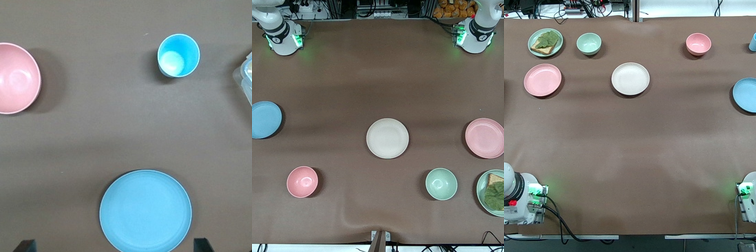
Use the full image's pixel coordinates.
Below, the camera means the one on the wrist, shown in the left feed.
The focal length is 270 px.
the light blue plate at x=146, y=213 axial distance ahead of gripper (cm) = 42
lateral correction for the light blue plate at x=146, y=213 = right
